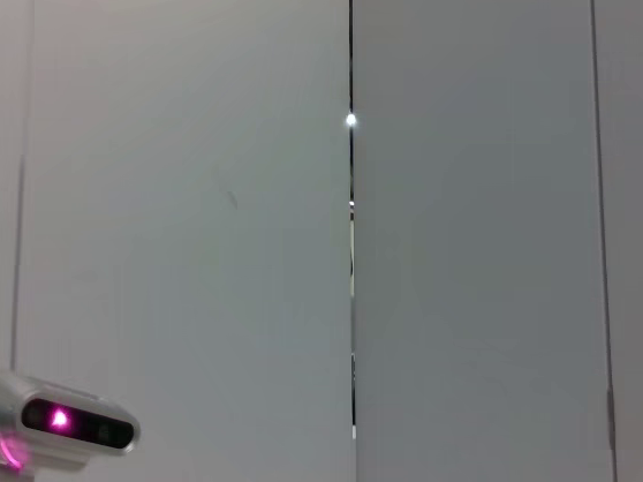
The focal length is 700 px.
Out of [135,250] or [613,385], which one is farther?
[135,250]

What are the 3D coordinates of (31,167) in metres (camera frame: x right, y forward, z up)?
(-0.325, 0.800, 0.082)

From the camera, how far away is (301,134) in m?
0.96

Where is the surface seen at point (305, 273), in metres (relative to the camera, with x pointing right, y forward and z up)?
(-0.021, 0.948, -0.045)

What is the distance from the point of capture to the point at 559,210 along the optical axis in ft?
2.27

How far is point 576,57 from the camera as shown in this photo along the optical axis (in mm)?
684

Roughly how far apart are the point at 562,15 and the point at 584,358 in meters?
0.34

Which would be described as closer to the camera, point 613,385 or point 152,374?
point 613,385

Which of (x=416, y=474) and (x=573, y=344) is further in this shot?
(x=416, y=474)

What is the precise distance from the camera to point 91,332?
816 millimetres

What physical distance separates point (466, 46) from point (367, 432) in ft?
1.68

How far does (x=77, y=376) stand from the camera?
80.5cm

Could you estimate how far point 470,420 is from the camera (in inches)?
30.93

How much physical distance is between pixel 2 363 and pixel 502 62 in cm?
63.4

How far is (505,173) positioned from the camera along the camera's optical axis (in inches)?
29.63

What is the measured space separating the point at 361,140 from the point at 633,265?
0.45 metres

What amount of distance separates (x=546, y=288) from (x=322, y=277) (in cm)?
34.3

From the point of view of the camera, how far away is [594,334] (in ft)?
2.15

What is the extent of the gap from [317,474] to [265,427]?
0.10 meters

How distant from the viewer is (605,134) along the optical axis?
2.140 feet

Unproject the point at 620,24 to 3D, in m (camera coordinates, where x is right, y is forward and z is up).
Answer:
(0.276, 0.646, 0.199)
